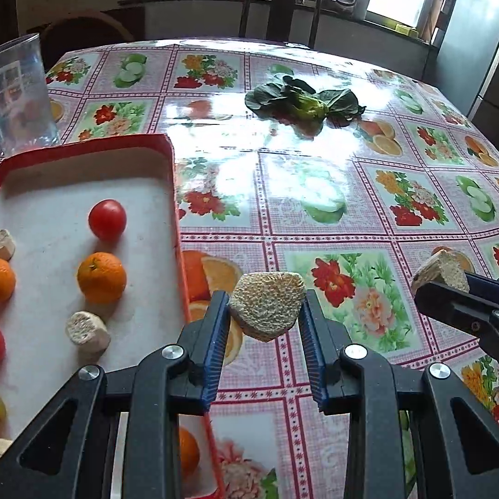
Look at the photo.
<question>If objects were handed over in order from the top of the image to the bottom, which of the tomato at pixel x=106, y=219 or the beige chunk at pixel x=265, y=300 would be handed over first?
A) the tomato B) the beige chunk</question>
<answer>A</answer>
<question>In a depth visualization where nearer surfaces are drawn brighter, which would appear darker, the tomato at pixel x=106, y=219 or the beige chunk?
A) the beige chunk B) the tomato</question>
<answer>B</answer>
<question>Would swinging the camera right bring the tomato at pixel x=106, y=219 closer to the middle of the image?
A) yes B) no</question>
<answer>B</answer>
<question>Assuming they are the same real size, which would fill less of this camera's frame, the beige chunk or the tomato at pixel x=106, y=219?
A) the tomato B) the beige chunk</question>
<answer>A</answer>
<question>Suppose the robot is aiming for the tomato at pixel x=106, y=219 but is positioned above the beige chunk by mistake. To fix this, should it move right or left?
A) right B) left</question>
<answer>B</answer>
